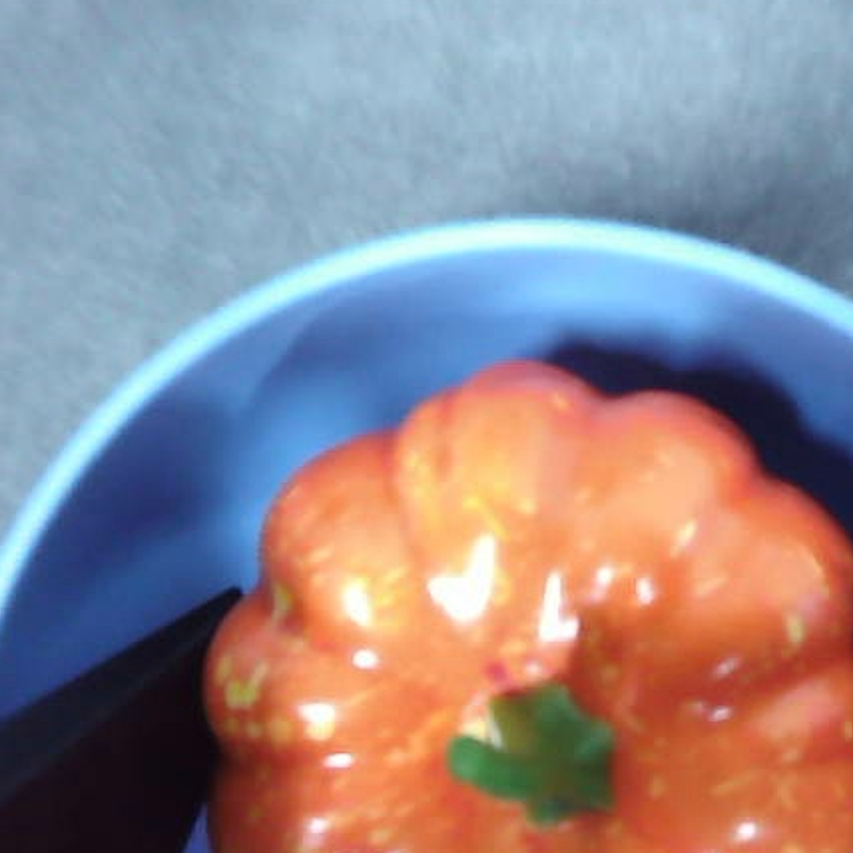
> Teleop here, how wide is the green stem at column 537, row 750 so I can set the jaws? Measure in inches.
The estimated width of the green stem at column 537, row 750 is 0.5 inches.
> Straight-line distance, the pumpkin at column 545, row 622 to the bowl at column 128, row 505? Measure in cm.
Straight-line distance, the pumpkin at column 545, row 622 to the bowl at column 128, row 505: 5.8 centimeters.
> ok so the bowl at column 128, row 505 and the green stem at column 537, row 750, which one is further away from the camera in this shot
Between the bowl at column 128, row 505 and the green stem at column 537, row 750, the more distant from the lens is the bowl.
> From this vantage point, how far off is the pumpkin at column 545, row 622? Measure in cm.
The pumpkin at column 545, row 622 has a depth from the camera of 9.1 centimeters.
